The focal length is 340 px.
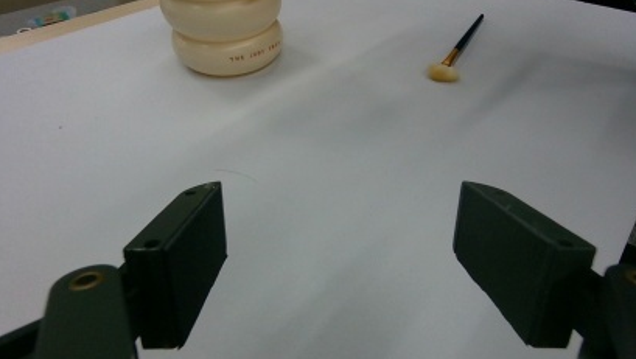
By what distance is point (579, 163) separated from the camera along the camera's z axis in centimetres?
23.7

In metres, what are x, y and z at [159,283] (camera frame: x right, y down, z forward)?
(-0.032, 0.021, 0.067)

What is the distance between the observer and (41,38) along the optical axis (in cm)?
35.6

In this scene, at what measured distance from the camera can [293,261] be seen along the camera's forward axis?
179 mm

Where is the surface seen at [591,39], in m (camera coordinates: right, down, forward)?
(0.299, -0.153, 0.370)

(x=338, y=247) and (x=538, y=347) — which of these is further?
(x=338, y=247)

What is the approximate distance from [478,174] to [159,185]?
209mm

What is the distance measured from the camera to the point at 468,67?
0.32 meters

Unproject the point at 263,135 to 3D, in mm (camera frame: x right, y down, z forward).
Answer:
(-40, -32, 248)

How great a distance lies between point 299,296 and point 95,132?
0.20 meters

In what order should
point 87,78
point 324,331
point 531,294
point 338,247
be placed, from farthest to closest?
point 87,78
point 338,247
point 324,331
point 531,294

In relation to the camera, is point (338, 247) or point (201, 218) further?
point (338, 247)

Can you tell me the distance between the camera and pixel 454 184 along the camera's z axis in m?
0.22

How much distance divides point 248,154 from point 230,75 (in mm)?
104

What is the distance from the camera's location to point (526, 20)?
39.9 cm

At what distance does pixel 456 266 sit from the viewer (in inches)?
7.10

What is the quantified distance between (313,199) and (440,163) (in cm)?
9.4

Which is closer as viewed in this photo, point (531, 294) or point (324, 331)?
point (531, 294)

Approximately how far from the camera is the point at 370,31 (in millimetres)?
370

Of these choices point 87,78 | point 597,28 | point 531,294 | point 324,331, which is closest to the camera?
point 531,294

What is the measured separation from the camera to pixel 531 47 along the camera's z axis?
355 mm

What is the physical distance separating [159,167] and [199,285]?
0.544 feet

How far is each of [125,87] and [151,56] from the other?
0.06m
